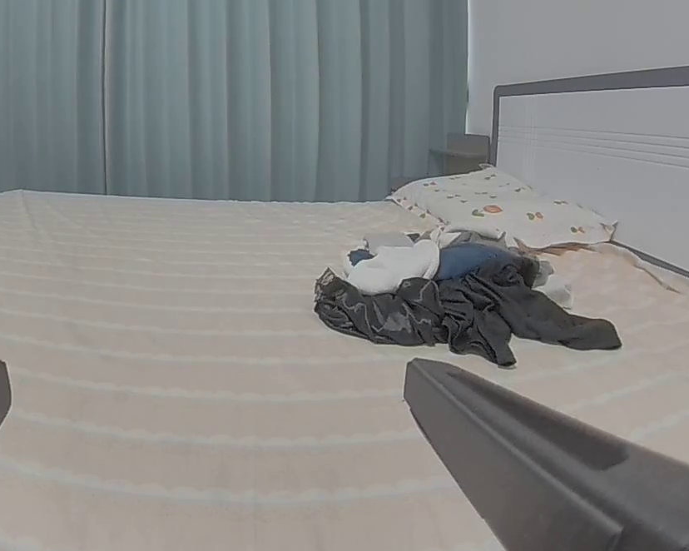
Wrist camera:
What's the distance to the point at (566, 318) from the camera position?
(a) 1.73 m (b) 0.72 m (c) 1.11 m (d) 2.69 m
b
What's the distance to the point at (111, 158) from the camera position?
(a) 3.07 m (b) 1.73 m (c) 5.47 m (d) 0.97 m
b
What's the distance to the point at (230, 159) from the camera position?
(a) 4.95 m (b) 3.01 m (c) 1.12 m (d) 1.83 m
d
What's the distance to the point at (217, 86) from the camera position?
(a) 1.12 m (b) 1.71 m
b
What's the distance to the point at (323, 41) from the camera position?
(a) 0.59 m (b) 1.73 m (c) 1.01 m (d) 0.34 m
b
